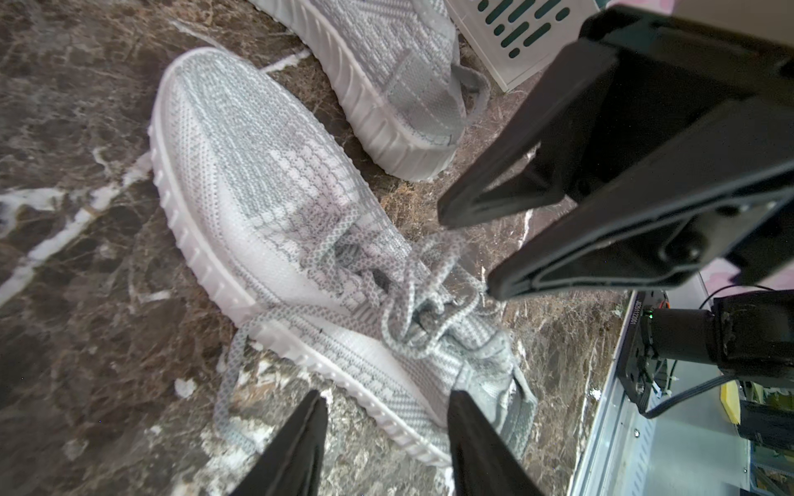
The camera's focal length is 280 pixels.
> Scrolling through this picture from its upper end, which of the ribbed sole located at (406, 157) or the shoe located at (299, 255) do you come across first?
The ribbed sole
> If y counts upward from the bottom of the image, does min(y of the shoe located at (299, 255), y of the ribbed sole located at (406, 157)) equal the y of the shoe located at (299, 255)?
Yes
